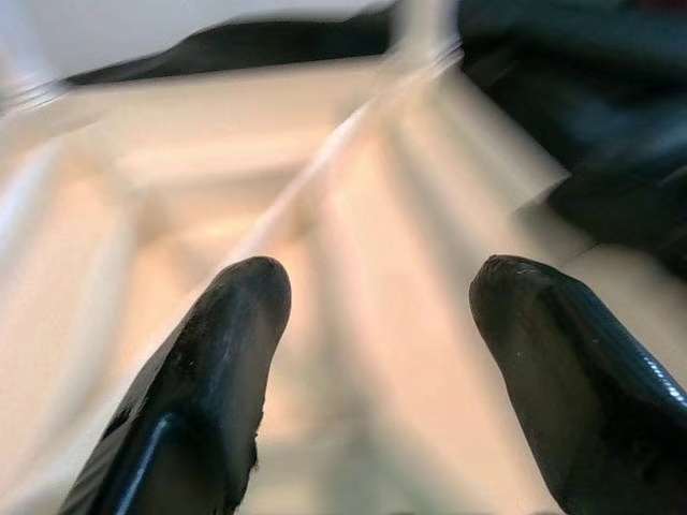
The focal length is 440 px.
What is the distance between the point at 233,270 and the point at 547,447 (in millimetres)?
65

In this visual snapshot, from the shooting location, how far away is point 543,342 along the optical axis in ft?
0.238

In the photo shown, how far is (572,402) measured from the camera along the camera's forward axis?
65 millimetres

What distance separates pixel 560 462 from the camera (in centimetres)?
6.8

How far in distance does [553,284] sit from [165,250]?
0.632 feet

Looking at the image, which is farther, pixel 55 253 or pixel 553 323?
pixel 55 253

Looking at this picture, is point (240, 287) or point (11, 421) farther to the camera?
point (11, 421)

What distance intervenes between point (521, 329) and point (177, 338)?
6.0cm

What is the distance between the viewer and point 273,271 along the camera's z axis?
0.311ft

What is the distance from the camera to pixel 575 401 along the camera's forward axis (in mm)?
64

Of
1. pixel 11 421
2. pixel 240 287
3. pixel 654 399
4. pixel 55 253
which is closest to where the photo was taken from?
pixel 654 399

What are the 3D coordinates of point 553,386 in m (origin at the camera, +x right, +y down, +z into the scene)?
(0.033, 0.021, 0.070)

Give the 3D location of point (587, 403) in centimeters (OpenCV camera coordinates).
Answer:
(3.4, 2.1, 6.2)

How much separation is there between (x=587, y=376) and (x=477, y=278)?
0.042 metres

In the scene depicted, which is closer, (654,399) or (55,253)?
(654,399)

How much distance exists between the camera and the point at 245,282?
0.081 meters

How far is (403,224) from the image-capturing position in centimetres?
21.6

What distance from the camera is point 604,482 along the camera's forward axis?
6.0 cm

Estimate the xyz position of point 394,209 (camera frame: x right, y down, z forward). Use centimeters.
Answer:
(2.4, -2.4, 22.6)

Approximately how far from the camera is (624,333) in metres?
0.065

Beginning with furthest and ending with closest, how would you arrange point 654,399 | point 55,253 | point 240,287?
1. point 55,253
2. point 240,287
3. point 654,399

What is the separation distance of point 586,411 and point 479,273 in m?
0.044
